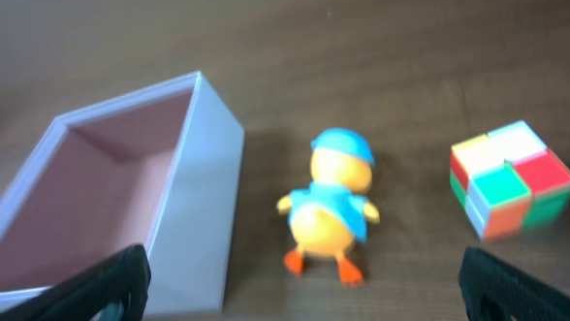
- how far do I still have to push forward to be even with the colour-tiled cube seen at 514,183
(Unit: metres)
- 0.084 metres
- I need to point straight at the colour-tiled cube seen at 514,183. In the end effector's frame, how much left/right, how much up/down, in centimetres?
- right: 11.9 centimetres and down: 2.4 centimetres
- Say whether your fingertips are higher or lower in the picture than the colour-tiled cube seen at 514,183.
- lower
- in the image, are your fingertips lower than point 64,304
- no
